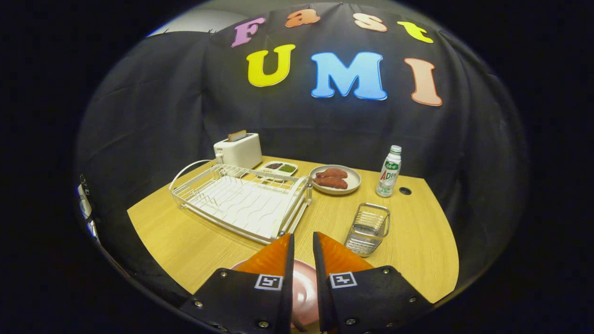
Say how far the dish rack located at (x=242, y=200) is from the basket located at (x=368, y=228).
a. 386 millimeters b. 664 millimeters c. 225 millimeters d. 131 millimeters
Answer: a
Is the distance from the camera to the point at (x=270, y=102) greater than the distance to the dish rack located at (x=242, y=200)?
a. No b. Yes
Answer: b
how far away is the point at (x=328, y=187) from the point at (x=344, y=273)
a. 799 millimeters b. 312 millimeters c. 1279 millimeters d. 499 millimeters
Answer: d
Distance, the point at (x=344, y=191) to the point at (x=295, y=147)?
a. 758 millimeters b. 1381 millimeters c. 416 millimeters
Answer: c
